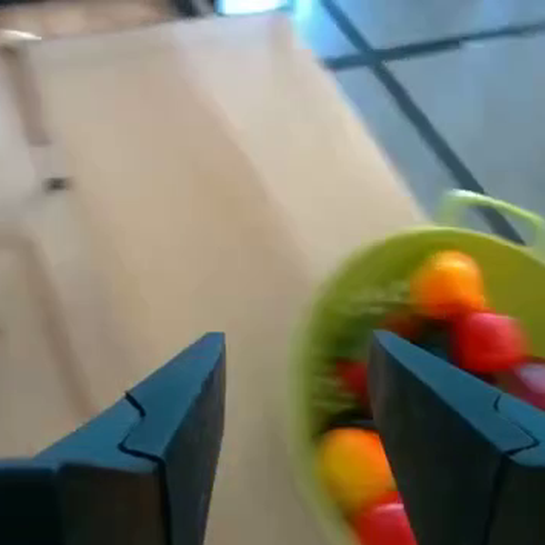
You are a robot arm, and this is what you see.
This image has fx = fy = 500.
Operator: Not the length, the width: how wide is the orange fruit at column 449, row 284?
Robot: 2.9 cm.
